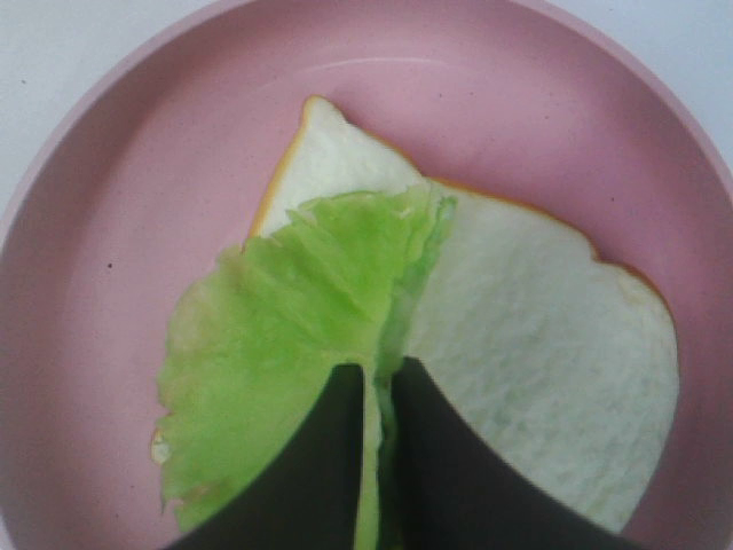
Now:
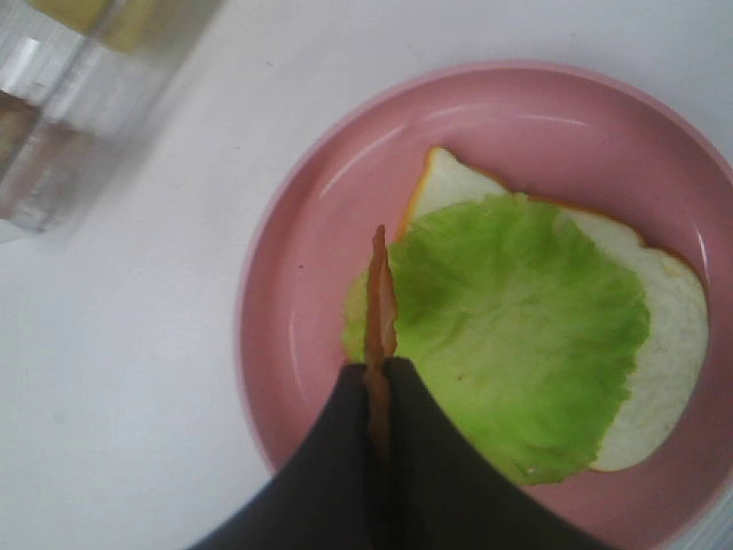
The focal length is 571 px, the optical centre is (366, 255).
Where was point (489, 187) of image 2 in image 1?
[389, 163]
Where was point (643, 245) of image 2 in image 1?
[596, 259]
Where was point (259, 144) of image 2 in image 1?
[59, 79]
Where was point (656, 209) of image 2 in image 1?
[614, 211]
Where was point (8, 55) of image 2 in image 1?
out of view
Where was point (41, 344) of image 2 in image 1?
out of view
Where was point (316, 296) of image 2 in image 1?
[131, 309]
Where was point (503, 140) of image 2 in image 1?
[415, 101]
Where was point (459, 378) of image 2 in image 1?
hidden
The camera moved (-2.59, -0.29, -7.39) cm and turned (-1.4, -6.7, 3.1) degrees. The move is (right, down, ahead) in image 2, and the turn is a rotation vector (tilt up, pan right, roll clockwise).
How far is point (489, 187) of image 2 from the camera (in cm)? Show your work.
In image 1: (389, 163)
Lens distortion: small
With the camera's turn undone = (389, 163) rotated by (1.4, 6.7, -3.1) degrees = (451, 145)
Disparity in y = 145 - 187 = -42 px
Pixels from centre = 145 - 255 = -110 px
Depth = (focal length * move down - pixels from centre * move ahead) / disparity = (571 * (-0.29) - (-110) * (-7.39)) / (-42) = (-165.59 - 812.9) / (-42) = -978.49 / (-42) = 23.3 cm
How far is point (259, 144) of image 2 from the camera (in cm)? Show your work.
In image 1: (59, 79)
Lens distortion: small
With the camera's turn undone = (59, 79) rotated by (1.4, 6.7, -3.1) degrees = (130, 88)
Disparity in x = 130 - 259 = -129 px
Pixels from centre = 130 - 366 = -236 px
Depth = (focal length * move right - pixels from centre * move ahead) / disparity = (571 * (-2.59) - (-236) * (-7.39)) / (-129) = (-1478.89 - 1744.04) / (-129) = -3222.93 / (-129) = 25.0 cm
